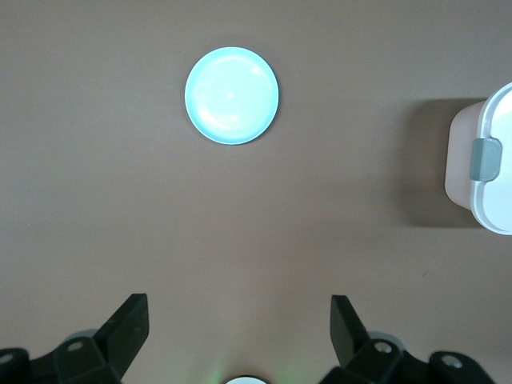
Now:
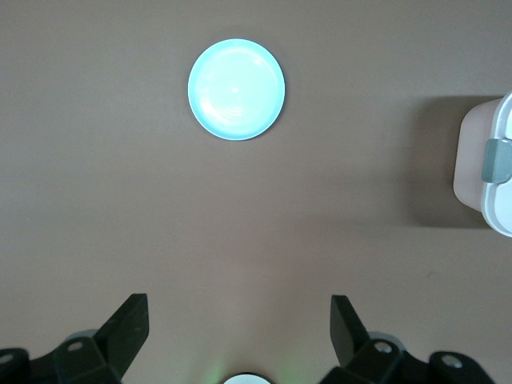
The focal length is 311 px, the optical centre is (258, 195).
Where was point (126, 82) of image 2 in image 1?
[125, 89]
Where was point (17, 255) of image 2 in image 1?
[18, 260]
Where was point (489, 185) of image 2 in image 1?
[477, 183]
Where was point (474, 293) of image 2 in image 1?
[469, 292]
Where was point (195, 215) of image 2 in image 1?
[193, 218]
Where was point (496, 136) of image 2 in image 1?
[482, 135]
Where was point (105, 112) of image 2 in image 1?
[105, 119]
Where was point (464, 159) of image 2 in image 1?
[454, 159]
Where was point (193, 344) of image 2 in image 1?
[192, 347]
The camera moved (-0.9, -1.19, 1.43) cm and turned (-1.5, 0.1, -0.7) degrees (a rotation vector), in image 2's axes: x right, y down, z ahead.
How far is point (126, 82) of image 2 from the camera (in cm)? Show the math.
In image 1: (125, 89)
Lens distortion: small
Corrected for the turn = (125, 89) rotated by (1.5, -0.1, 0.7) degrees = (124, 78)
Parallax in y = 78 - 82 = -4 px, too small to triangulate
Estimated depth ~ 61.3 cm
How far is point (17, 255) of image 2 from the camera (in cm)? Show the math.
In image 1: (18, 260)
Lens distortion: small
Corrected for the turn = (18, 260) rotated by (1.5, -0.1, 0.7) degrees = (18, 249)
Parallax in y = 249 - 255 = -6 px, too small to triangulate
Estimated depth ~ 69.8 cm
